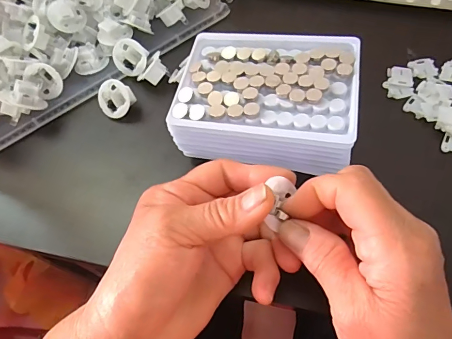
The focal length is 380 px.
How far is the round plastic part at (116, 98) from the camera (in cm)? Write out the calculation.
Edge pixels: (99, 87), (129, 110)
True size: about 3.4 cm
Size in pixels = sqrt((129 - 99)^2 + (110 - 87)^2) = 38 px
Distance from the camera = focal length * true size / size in pixels = 380 * 3.4 / 38 = 34.0 cm
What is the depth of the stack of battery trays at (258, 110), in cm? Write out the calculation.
Edge pixels: (166, 114), (358, 113)
True size: about 14.9 cm
Size in pixels = sqrt((358 - 166)^2 + (114 - 113)^2) = 192 px
Distance from the camera = focal length * true size / size in pixels = 380 * 14.9 / 192 = 29.5 cm
